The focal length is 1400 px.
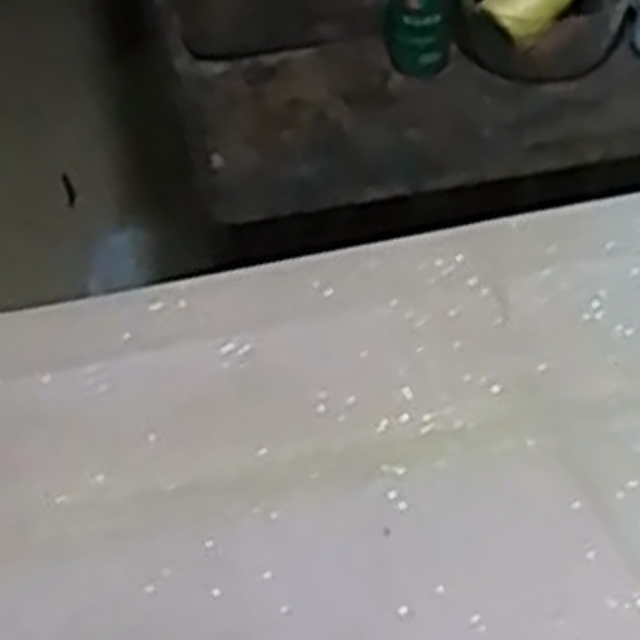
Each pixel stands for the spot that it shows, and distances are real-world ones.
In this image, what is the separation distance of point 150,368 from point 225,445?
7.2 cm

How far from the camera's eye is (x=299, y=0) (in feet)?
3.333

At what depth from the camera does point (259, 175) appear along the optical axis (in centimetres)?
88.8

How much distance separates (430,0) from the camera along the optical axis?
923 millimetres

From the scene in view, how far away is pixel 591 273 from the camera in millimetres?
784

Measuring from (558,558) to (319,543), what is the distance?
0.112 metres

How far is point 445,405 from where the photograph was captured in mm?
724

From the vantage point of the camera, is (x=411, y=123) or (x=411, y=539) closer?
(x=411, y=539)

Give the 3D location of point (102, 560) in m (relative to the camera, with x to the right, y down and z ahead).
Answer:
(-0.103, 0.113, 0.666)

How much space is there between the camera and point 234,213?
0.875m

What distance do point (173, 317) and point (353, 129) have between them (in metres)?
0.225

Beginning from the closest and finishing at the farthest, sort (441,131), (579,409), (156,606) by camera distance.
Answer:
(156,606)
(579,409)
(441,131)

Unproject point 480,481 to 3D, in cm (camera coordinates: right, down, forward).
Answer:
(7.8, 7.9, 69.1)

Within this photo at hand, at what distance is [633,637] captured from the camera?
0.614 metres

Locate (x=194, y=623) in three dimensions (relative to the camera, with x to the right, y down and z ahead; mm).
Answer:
(-57, 137, 638)

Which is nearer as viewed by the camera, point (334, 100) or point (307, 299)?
point (307, 299)

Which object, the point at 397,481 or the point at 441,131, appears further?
the point at 441,131

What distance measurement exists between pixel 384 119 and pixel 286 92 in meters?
0.073

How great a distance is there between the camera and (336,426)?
0.719 metres

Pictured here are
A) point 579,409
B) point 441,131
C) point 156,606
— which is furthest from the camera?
point 441,131

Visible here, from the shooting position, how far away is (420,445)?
2.328 feet

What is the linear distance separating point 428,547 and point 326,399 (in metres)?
0.104

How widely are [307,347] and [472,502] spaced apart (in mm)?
131
